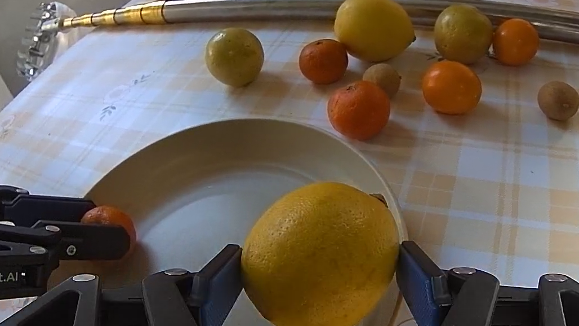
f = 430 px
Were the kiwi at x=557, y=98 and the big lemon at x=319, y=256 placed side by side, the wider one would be the big lemon.
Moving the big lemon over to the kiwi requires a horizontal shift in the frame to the right.
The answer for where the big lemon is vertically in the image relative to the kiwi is down.
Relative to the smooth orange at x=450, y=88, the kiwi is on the right in the image.
